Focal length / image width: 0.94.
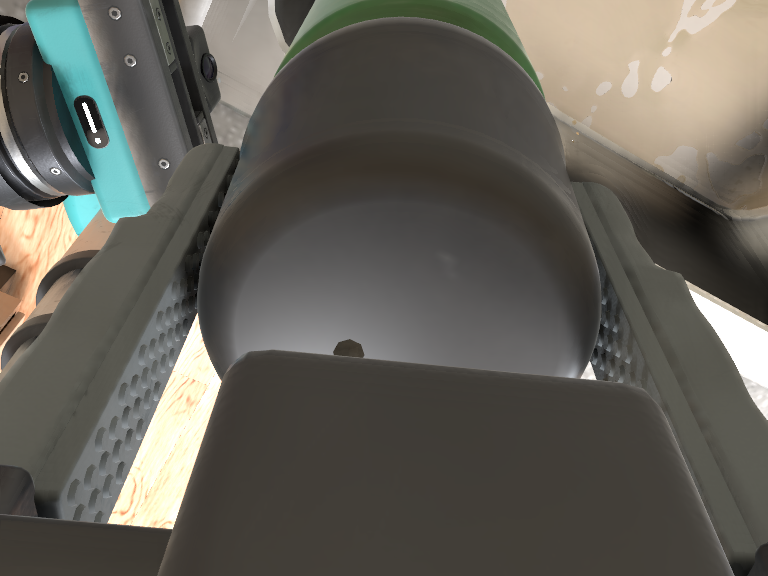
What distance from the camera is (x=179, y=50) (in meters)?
0.268

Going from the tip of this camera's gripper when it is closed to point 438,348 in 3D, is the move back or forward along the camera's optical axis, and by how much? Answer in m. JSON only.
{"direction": "back", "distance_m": 0.049}

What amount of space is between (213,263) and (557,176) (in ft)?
0.189

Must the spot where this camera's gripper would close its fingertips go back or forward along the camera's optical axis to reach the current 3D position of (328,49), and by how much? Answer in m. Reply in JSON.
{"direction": "back", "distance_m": 0.020}

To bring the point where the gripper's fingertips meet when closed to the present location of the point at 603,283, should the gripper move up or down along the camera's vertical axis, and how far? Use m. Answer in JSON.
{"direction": "down", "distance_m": 0.020}

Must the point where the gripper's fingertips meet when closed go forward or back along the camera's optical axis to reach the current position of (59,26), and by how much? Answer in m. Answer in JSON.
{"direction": "forward", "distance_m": 0.066}

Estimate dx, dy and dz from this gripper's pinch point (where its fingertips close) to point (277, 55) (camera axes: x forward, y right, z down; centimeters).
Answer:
(22.1, -6.1, -10.4)

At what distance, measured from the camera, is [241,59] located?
0.390 m

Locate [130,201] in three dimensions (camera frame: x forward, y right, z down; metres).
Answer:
(0.267, -0.094, -0.032)

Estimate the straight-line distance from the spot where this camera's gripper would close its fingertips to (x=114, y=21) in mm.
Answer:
129

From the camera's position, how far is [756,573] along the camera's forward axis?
80 mm

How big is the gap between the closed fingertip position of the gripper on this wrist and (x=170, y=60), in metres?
0.127

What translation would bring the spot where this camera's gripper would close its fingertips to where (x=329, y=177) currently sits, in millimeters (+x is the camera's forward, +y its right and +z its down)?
(-63, -12, 5)

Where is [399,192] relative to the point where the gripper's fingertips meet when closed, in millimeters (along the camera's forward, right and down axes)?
(-64, -2, 7)

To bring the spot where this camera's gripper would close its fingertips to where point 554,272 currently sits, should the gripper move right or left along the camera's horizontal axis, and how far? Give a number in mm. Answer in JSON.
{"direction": "right", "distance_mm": 22}

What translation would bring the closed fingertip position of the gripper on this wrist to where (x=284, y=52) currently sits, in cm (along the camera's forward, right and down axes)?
(22.0, -5.7, -10.5)

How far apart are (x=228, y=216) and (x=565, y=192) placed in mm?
54

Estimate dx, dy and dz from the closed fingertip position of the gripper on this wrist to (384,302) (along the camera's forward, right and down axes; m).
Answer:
(-0.054, -0.004, 0.023)

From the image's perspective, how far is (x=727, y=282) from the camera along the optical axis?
500mm

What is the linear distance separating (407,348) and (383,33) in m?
0.067
